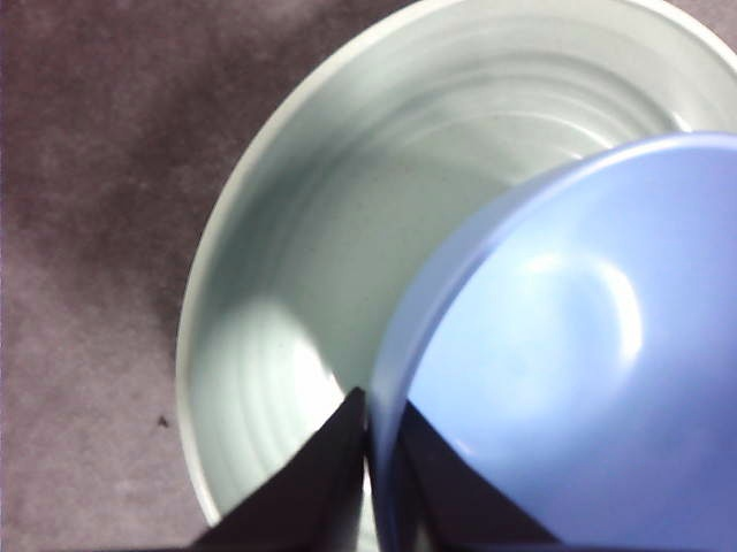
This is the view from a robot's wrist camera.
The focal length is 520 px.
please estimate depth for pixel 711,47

approx. 15.6 centimetres

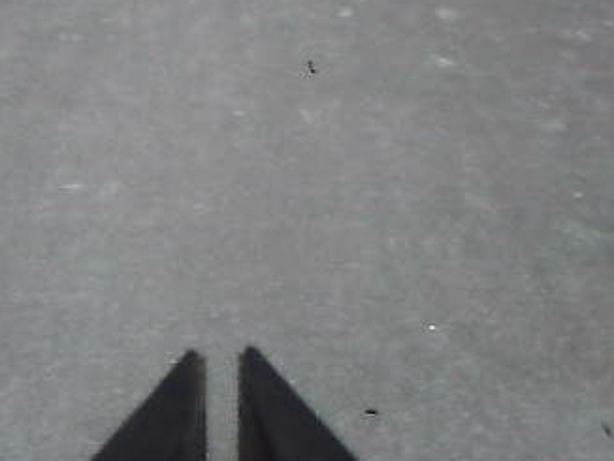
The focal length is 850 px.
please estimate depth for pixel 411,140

approx. 42.0 centimetres

